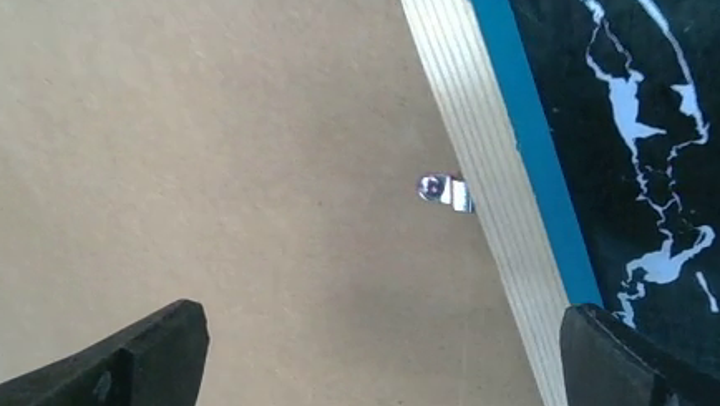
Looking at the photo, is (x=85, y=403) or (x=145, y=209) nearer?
(x=85, y=403)

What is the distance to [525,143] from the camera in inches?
5.93

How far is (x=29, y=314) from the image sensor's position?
0.29 meters

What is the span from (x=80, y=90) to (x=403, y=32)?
107 millimetres

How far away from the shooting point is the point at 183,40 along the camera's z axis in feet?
0.62

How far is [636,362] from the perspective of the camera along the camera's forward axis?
4.05 inches

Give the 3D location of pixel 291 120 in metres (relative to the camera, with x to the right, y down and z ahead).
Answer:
(-0.017, -0.021, 0.185)

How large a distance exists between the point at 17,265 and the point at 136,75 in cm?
11.3

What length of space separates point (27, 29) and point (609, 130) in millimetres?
165

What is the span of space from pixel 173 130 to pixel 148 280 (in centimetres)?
6.1

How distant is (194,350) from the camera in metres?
0.15

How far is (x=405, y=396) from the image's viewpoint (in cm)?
21.0

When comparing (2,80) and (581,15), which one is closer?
(581,15)

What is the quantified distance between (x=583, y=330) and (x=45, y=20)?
6.69 inches

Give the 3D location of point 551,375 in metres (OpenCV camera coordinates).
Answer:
(0.046, 0.042, 0.169)

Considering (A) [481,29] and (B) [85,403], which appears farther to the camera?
(A) [481,29]

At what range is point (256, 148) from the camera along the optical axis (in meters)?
0.19

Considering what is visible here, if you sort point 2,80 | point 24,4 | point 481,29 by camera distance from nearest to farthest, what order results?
1. point 481,29
2. point 24,4
3. point 2,80

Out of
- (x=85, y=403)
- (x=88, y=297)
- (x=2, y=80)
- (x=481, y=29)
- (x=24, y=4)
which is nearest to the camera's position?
(x=85, y=403)

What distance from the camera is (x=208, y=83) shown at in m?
0.19

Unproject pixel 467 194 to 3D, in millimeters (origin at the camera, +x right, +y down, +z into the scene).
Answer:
(26, -2, 169)

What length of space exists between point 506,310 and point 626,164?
4.8cm

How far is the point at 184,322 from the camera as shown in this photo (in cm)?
13.9
